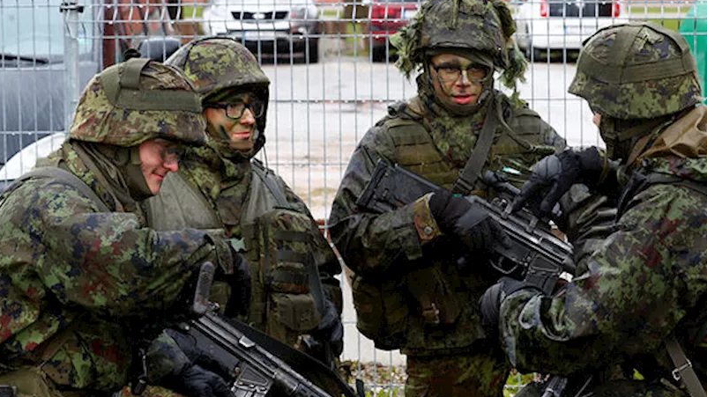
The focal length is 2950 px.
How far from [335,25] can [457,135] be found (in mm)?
2965

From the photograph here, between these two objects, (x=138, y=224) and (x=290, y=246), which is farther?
(x=290, y=246)

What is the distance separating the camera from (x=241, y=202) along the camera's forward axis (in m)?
10.5

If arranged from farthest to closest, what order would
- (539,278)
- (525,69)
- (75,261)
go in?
(525,69) → (539,278) → (75,261)

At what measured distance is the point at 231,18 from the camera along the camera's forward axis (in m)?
13.8

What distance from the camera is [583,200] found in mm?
10903

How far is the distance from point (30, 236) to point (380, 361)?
728 centimetres

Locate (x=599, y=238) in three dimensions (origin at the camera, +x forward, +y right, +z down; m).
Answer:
(9.33, 0.78, 0.13)

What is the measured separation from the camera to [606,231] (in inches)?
388

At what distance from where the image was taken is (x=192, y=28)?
47.3 ft

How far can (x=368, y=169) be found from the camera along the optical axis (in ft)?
36.8

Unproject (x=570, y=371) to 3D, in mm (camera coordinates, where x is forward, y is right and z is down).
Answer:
(9080, 669, 532)

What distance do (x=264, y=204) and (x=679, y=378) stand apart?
2.05m

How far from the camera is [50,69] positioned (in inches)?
557

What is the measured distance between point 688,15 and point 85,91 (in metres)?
5.94

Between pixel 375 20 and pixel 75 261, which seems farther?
pixel 375 20

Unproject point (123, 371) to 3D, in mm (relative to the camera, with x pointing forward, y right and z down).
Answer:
(8811, -683, 517)

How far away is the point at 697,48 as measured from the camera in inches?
586

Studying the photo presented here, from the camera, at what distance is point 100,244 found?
8.08 m

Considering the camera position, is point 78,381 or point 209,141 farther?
point 209,141

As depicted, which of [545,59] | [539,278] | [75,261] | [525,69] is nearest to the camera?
[75,261]

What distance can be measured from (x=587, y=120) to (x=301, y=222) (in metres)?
8.49

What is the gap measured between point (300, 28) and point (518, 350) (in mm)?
5091
